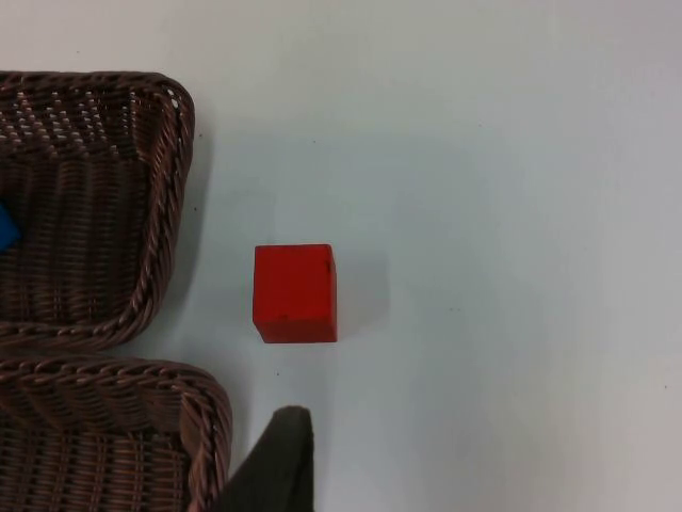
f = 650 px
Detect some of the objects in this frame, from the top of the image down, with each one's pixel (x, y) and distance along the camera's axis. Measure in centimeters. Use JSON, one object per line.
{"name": "brown wicker basket", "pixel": [94, 168], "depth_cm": 47.8}
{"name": "red cube", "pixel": [294, 297], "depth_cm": 38.9}
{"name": "brown wicker basket", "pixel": [78, 432], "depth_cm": 40.0}

